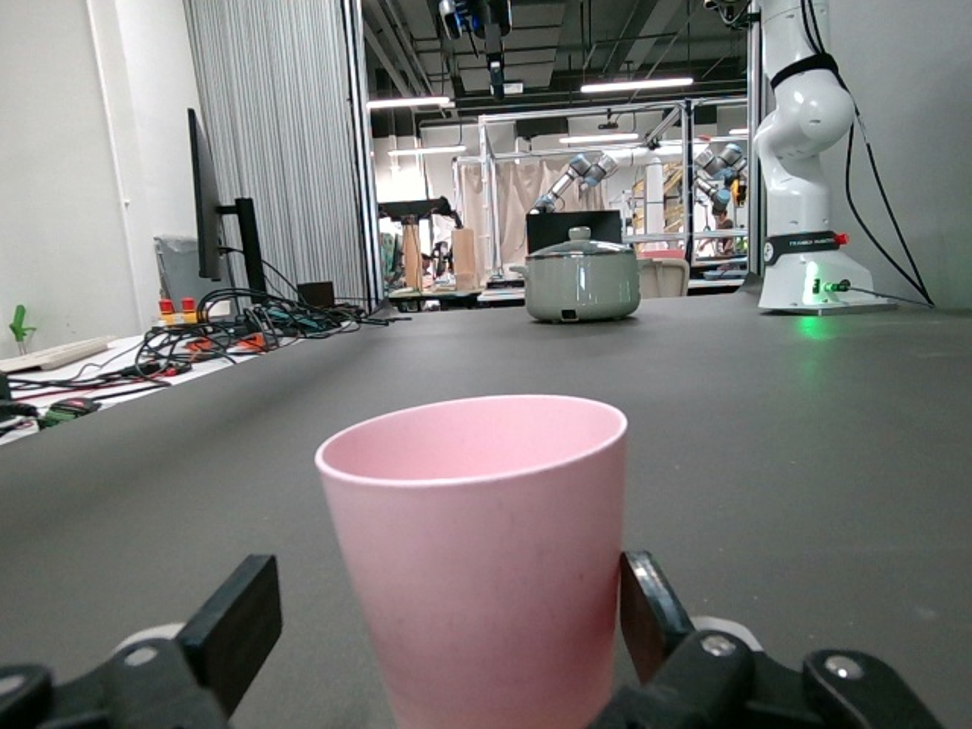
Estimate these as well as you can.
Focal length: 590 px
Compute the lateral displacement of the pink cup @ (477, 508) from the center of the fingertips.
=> right 8mm
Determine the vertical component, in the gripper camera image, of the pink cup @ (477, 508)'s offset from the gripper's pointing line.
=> up 41mm
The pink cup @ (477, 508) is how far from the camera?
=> 111mm
